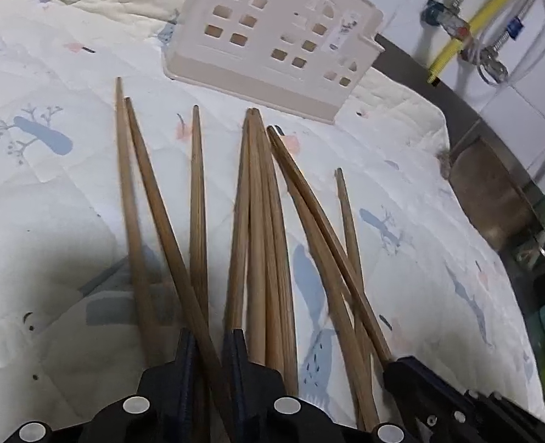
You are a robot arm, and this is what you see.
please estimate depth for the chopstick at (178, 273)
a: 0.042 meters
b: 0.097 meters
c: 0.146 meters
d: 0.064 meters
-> c: 0.146 meters
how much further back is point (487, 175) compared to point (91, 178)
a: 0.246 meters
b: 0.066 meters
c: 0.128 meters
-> a: 0.246 meters
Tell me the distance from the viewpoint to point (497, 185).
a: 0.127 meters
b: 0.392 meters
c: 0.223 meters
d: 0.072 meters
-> b: 0.392 meters
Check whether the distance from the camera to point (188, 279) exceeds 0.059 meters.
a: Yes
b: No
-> a: Yes
